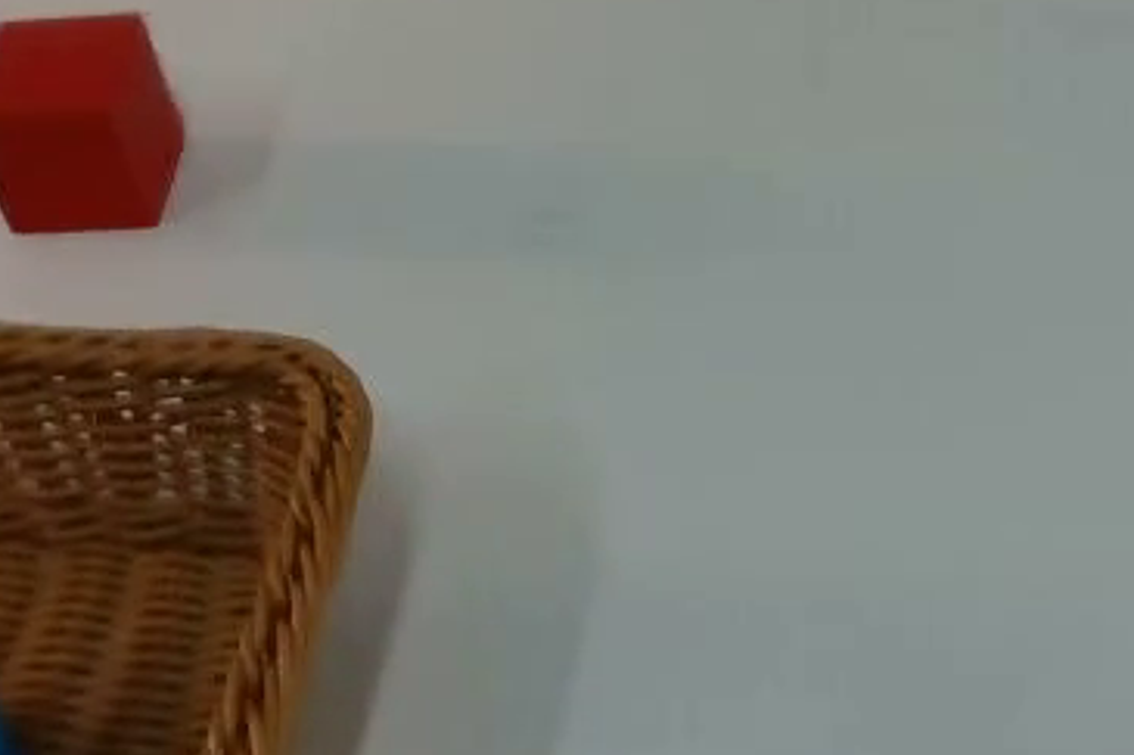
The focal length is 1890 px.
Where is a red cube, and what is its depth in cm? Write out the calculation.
Position in the image: (69, 113)
Edge pixels: (65, 20), (77, 228)
Size in the image = sqrt((77 - 65)**2 + (228 - 20)**2) = 208 px
Physical size ~ 6.5 cm
Depth = focal length * physical size / size in the image = 1890 * 6.5 / 208 = 59.1 cm
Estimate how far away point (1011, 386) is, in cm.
54.5
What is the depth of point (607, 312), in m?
0.57
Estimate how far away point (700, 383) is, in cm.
55.3
